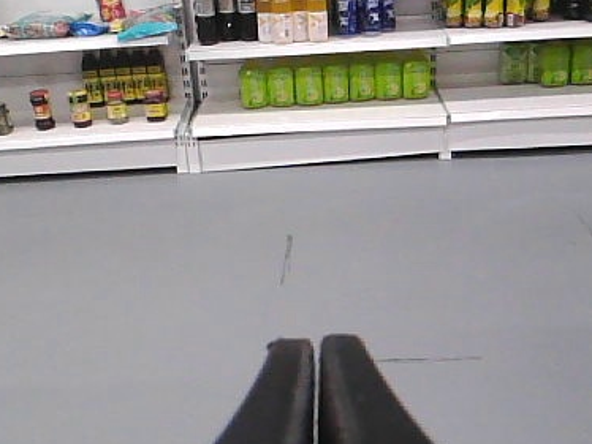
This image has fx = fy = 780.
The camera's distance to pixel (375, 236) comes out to 2.25 m.
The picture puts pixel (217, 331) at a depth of 1.86 m.
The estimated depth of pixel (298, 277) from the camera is 2.06 m.
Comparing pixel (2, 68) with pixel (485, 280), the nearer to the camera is pixel (485, 280).
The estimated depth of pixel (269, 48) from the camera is 2.65 m.
